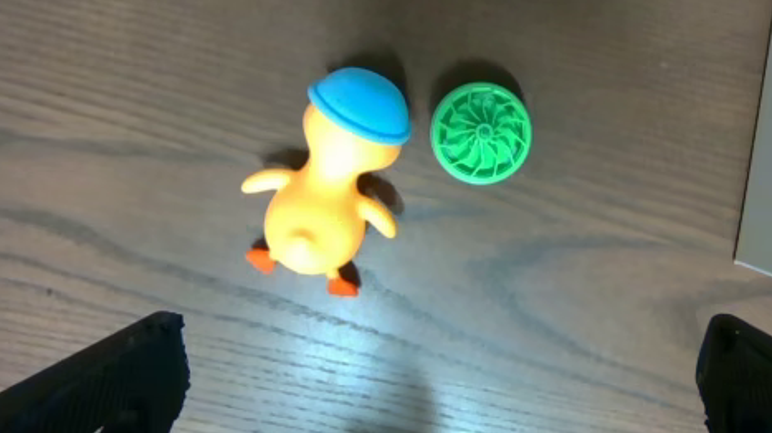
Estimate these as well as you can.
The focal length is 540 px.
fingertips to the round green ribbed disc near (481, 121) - 18 cm
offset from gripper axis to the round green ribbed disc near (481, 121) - 2 cm to the right / 3 cm down
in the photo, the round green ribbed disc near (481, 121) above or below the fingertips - above
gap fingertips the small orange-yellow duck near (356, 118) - 16 cm
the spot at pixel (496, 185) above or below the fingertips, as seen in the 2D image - above
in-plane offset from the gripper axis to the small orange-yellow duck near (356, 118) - 4 cm to the left / 2 cm down
